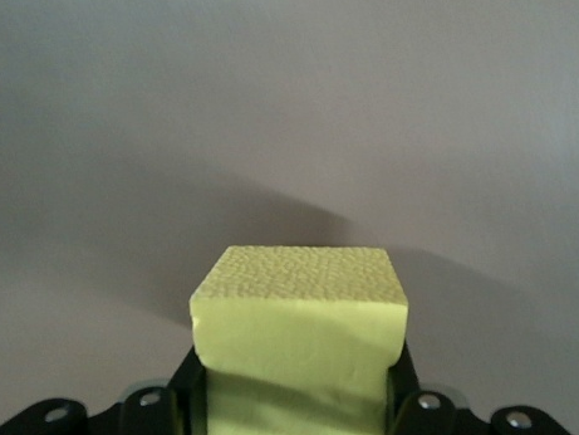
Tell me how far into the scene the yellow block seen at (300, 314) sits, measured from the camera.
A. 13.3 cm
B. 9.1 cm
A
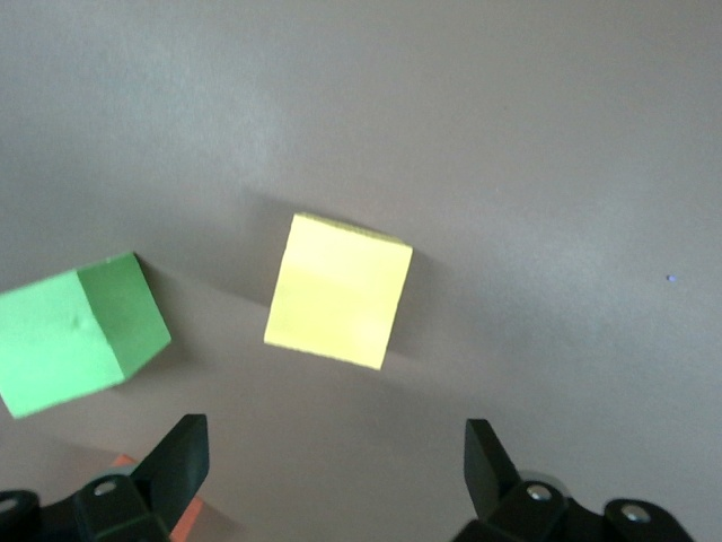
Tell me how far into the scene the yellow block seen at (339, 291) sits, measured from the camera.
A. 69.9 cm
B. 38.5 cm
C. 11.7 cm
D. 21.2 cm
D
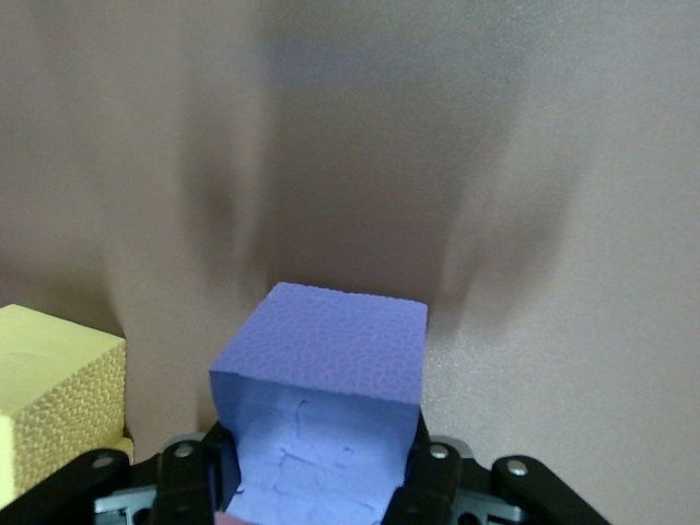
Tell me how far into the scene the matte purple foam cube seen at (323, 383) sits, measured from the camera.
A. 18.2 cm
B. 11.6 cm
B
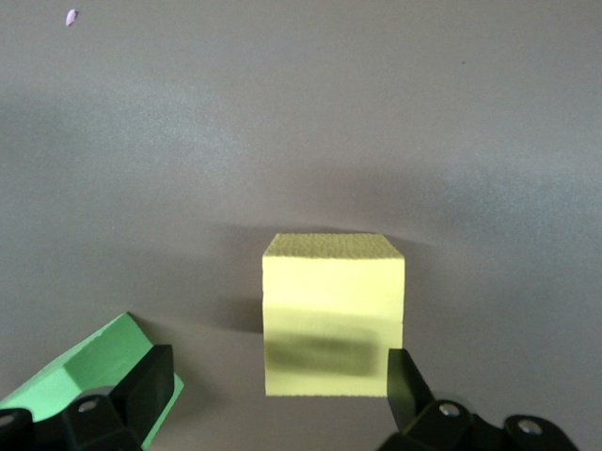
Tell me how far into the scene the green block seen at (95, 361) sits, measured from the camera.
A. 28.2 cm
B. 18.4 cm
B
